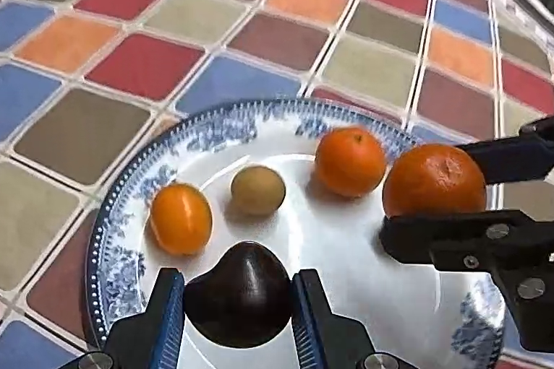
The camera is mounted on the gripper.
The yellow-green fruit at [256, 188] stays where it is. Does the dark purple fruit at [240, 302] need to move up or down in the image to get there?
up
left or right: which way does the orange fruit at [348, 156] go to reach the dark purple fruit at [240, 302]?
left
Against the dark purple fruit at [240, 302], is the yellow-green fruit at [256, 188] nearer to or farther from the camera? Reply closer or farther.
farther
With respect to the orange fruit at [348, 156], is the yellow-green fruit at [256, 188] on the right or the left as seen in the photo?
left
